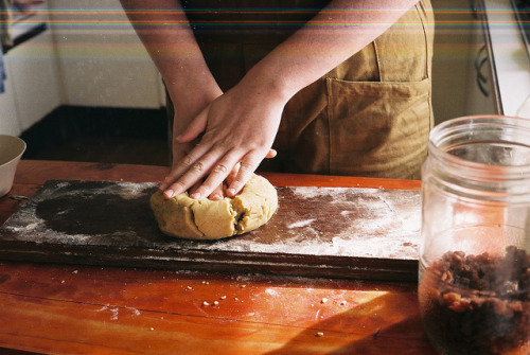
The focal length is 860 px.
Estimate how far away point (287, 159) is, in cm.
141.9
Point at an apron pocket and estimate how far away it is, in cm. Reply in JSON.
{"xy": [378, 127], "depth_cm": 138.1}
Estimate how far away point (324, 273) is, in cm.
110.7
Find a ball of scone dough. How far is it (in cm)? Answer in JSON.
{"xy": [216, 212], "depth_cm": 113.9}
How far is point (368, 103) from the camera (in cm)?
136.7
